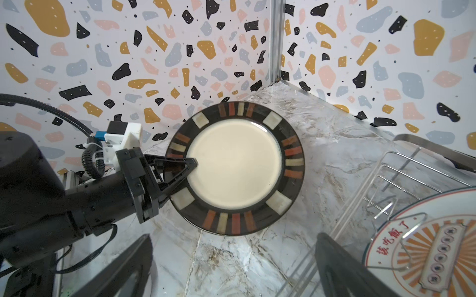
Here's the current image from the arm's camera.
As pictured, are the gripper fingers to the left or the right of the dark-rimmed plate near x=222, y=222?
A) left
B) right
B
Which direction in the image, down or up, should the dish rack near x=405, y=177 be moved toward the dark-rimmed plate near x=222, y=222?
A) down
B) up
A
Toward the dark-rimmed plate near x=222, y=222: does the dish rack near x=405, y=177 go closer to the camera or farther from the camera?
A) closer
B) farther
A
